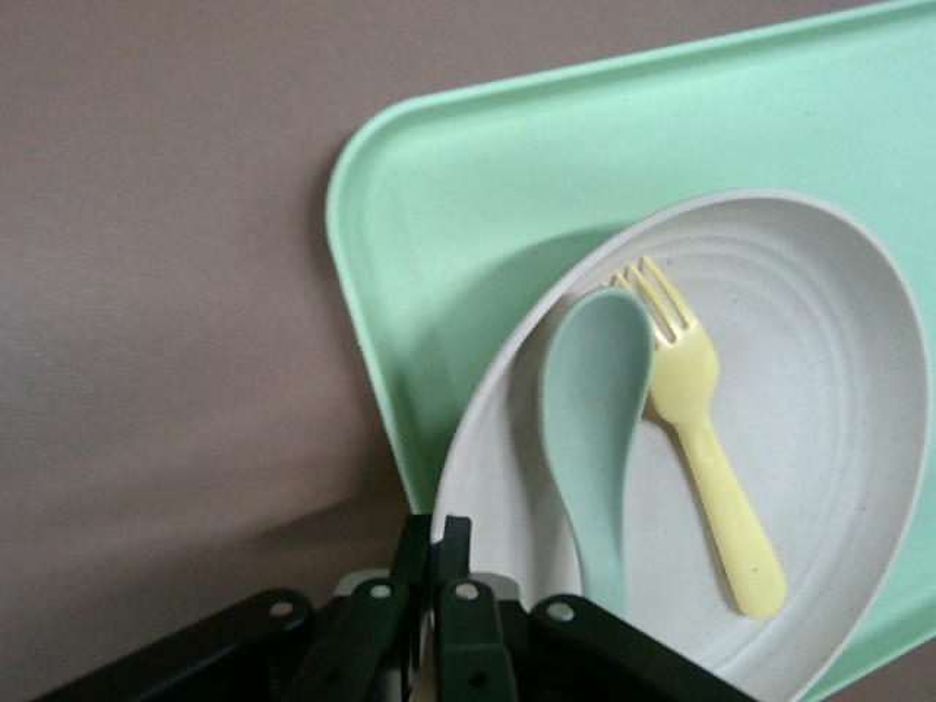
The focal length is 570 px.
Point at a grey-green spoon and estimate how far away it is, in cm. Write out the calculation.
Location: (600, 351)
Edge pixels: (576, 546), (605, 288)
Apparent size = sqrt((605 - 576)^2 + (546 - 288)^2) = 260 px
True size: about 7.7 cm
Depth = focal length * true size / apparent size = 570 * 7.7 / 260 = 16.9 cm
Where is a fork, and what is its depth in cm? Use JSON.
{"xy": [683, 376], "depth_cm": 17.9}
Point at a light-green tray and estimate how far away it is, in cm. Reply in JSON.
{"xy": [470, 193], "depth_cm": 17.1}
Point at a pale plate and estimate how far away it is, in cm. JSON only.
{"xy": [805, 306], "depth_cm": 18.8}
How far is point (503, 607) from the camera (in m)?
0.123
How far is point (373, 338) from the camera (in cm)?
16.4
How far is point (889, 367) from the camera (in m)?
0.193
